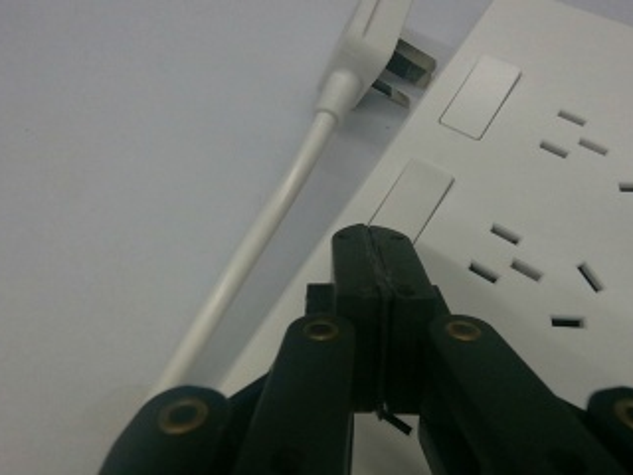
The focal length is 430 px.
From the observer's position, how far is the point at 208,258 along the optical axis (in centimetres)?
15.2

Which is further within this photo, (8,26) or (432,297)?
(8,26)

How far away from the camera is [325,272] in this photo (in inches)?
4.28

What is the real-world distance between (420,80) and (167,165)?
0.100 m

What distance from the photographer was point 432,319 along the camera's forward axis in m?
0.071

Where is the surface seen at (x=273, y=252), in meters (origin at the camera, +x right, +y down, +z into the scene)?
(-0.014, 0.005, 0.149)

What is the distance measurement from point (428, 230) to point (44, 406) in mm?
134

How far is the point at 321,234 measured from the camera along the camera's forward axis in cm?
14.9

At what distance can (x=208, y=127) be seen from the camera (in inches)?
6.81

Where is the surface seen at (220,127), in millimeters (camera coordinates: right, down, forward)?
(-38, -44, 172)

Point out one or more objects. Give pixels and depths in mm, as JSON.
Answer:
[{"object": "strip", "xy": [594, 187], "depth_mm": 115}]

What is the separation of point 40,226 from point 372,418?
147 millimetres

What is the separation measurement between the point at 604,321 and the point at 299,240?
0.300ft

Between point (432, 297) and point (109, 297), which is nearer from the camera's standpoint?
point (432, 297)

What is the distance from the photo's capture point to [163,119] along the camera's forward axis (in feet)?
0.584

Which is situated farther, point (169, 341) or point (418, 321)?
point (169, 341)

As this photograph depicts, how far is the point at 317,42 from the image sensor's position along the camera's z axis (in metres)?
0.181

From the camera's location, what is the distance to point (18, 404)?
0.143 metres
